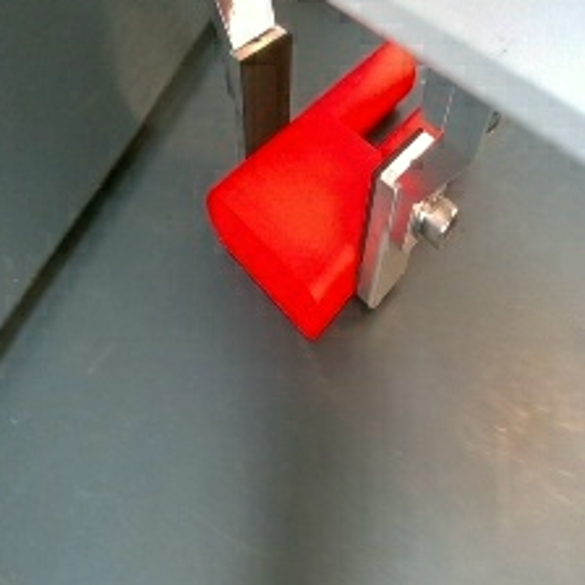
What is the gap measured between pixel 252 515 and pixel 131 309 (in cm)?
6.7

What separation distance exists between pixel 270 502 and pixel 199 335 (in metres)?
0.047

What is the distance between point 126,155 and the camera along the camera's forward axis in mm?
174

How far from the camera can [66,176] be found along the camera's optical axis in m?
0.146

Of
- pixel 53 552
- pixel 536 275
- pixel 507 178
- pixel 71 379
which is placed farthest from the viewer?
pixel 507 178

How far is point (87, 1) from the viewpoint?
159 millimetres

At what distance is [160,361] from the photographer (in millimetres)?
133

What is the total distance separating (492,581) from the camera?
4.24 inches

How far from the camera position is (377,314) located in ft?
0.469

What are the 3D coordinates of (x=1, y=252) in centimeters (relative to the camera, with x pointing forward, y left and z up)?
(12.9, 9.3, 1.0)

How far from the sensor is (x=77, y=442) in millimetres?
120

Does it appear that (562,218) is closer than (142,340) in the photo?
No

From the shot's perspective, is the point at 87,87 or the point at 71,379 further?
the point at 87,87

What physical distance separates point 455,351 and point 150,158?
0.134m

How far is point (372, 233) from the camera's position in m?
0.125

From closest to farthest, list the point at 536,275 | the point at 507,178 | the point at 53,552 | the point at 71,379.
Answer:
the point at 53,552, the point at 71,379, the point at 536,275, the point at 507,178

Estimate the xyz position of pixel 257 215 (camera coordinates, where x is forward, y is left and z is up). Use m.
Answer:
(0.141, 0.012, 0.020)

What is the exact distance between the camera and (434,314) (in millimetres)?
144

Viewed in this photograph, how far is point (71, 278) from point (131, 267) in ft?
0.070

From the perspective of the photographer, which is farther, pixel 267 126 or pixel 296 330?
pixel 267 126

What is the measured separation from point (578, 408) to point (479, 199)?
7.0cm

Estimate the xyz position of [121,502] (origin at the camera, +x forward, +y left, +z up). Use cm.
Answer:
(11.4, 4.8, -4.4)

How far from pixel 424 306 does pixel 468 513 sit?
53 mm
